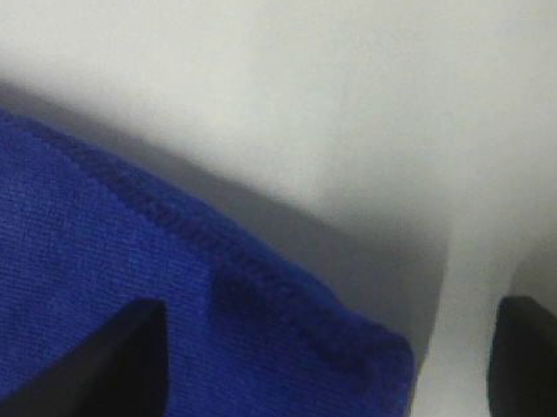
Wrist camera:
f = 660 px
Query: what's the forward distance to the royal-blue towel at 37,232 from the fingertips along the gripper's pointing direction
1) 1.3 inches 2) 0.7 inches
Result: 1
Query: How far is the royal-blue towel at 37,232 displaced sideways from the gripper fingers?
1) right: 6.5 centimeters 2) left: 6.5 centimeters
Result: 2
